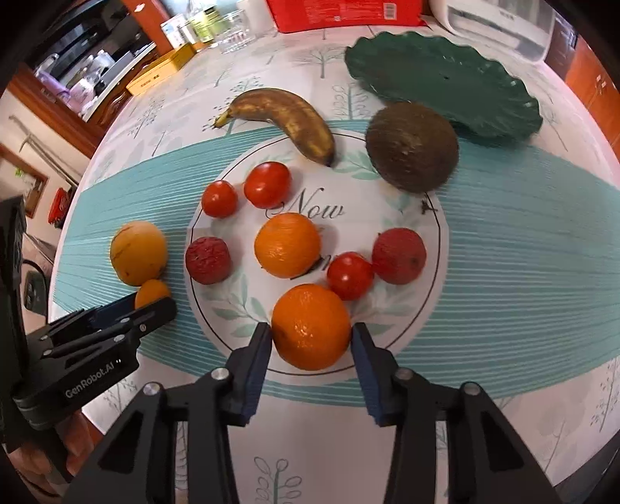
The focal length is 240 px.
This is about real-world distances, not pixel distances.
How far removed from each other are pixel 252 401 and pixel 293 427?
84 mm

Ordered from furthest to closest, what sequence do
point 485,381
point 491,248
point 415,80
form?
point 415,80 > point 491,248 > point 485,381

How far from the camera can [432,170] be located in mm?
116

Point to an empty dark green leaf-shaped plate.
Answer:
(446, 81)

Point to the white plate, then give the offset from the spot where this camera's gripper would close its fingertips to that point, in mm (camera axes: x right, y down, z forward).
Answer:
(387, 216), offset (52, -71, 27)

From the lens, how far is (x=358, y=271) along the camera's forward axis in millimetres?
129

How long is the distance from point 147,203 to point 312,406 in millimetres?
259

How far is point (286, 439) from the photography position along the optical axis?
13.0 cm

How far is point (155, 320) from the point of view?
0.136 m

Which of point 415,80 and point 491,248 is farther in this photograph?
point 415,80

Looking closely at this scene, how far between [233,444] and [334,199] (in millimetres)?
200

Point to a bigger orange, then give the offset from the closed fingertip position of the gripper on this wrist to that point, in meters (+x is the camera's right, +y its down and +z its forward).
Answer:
(311, 327), offset (-0.001, -0.009, -0.024)

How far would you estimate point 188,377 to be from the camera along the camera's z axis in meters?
0.154

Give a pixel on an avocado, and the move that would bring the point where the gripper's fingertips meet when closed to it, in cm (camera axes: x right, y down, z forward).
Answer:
(412, 147), offset (5.6, -10.4, -1.6)

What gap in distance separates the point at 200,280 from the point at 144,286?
0.054 meters

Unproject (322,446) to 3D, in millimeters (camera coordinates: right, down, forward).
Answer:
(8, 120, 124)

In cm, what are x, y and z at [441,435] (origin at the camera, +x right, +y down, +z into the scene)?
(9.0, 11.7, 11.4)

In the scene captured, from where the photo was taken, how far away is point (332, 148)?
0.519ft

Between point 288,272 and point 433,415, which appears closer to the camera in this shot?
point 433,415

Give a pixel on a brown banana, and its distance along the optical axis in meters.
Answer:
[288, 118], 0.163 meters

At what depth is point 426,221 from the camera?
150 millimetres

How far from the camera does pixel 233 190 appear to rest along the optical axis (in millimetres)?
169
